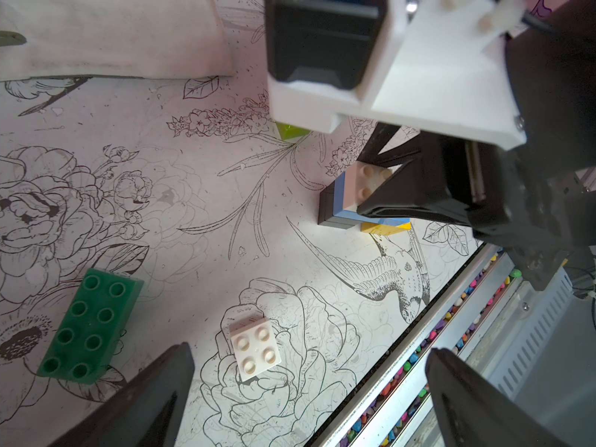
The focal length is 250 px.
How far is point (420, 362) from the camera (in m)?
0.251
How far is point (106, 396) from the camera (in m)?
0.174
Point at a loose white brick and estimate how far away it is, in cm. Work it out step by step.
Pixel: (256, 347)
Opposite edges: (233, 351), (275, 339)
Size in the image = √((275 − 233)² + (351 − 339)²) = 44 px
True size ≈ 3.2 cm
Distance from the camera = focal length × true size / size in the image = 250 × 3.2 / 44 = 18.2 cm
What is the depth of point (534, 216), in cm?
9.6
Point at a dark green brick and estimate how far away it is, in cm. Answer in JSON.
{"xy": [89, 326], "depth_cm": 16.4}
